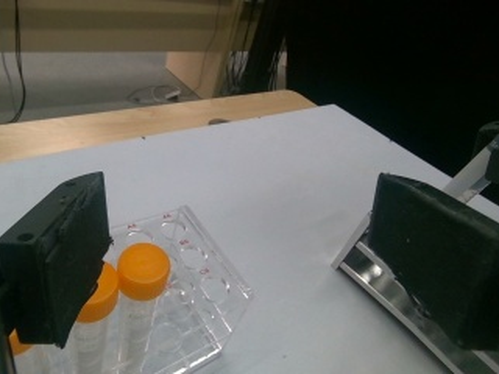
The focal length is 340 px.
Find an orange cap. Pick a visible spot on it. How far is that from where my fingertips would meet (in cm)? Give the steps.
Where the fingertips would meet: pixel (234, 193), depth ≈ 11.2 cm
Orange cap: pixel (142, 264), depth ≈ 13.3 cm
Ahead = object depth - fingertip depth = 13.3 - 11.2 = 2.1 cm
Right of the fingertips ≈ -3.4 cm
Down from the fingertips ≈ 2.8 cm
Straight-line distance = sqrt(ahead^2 + right^2 + down^2) = sqrt(2.1^2 + (-3.4)^2 + 2.8^2) = 4.9 cm
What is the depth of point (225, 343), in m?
0.23
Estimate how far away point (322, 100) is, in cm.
140.2
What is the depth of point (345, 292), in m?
0.30
